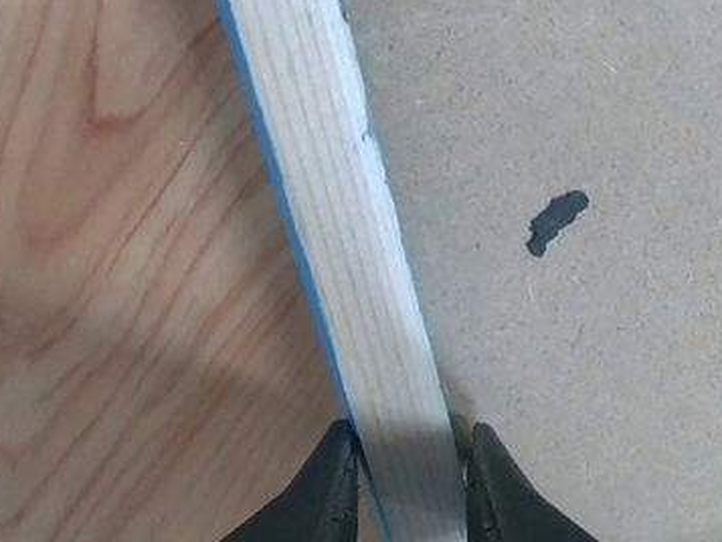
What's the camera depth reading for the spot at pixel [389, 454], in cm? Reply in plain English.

In this image, the depth of the spot at pixel [389, 454] is roughly 13.9 cm.

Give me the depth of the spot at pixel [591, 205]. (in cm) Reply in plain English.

The spot at pixel [591, 205] appears at a camera distance of 14.3 cm.

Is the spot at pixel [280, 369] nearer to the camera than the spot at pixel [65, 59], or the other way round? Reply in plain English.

From the camera's viewpoint, the closer of the spot at pixel [65, 59] and the spot at pixel [280, 369] is the spot at pixel [65, 59].

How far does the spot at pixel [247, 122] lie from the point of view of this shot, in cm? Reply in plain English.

In camera coordinates, the spot at pixel [247, 122] has a depth of 13.6 cm.

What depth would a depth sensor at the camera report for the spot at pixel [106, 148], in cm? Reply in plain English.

The camera depth at the spot at pixel [106, 148] is 13.3 cm.

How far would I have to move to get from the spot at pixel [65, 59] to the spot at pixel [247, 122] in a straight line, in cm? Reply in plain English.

In the real scene, the spot at pixel [65, 59] and the spot at pixel [247, 122] are separated by 2.7 cm, point to point.

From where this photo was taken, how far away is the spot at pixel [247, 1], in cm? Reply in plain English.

Seen from the camera, the spot at pixel [247, 1] lies at a depth of 11.5 cm.

